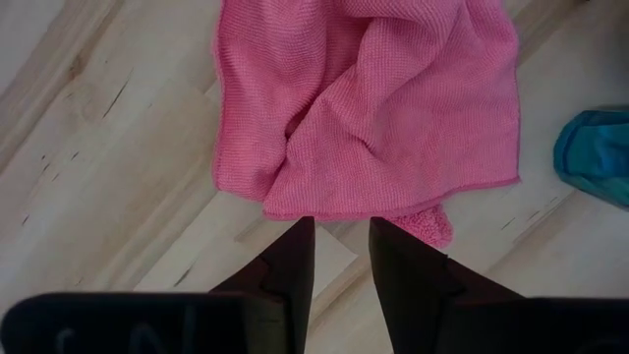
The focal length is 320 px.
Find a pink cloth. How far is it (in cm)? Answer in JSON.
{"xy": [370, 116], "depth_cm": 18.4}
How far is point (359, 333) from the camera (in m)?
0.274
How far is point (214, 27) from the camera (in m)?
0.185
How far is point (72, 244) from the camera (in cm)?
22.8
